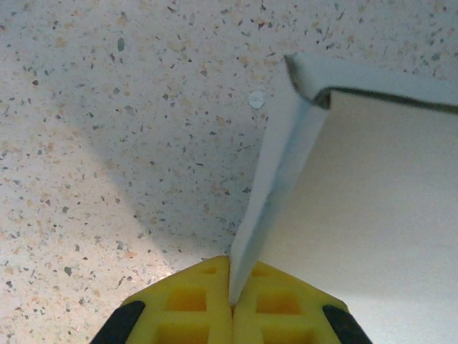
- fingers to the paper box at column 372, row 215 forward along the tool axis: 2.7cm
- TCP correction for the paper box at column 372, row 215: right 5.7cm; up 0.5cm
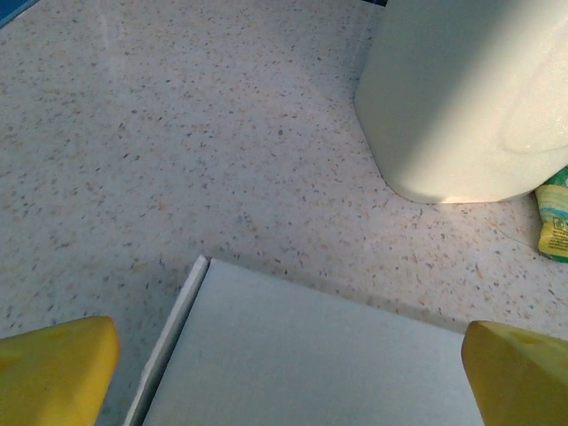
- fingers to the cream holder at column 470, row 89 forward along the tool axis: 10.0cm
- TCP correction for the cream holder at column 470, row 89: right 8.3cm; up 5.2cm
